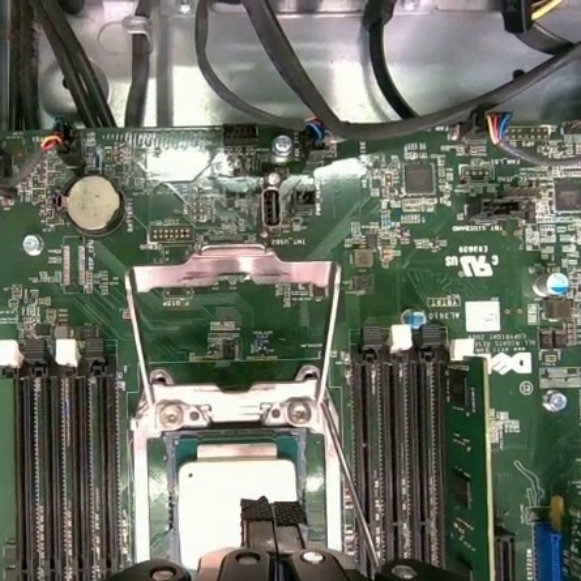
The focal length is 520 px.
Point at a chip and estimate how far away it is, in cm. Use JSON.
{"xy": [568, 188], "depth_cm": 19.6}
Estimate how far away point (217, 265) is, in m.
0.188
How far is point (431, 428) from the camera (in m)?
0.189
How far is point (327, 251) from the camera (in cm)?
19.5
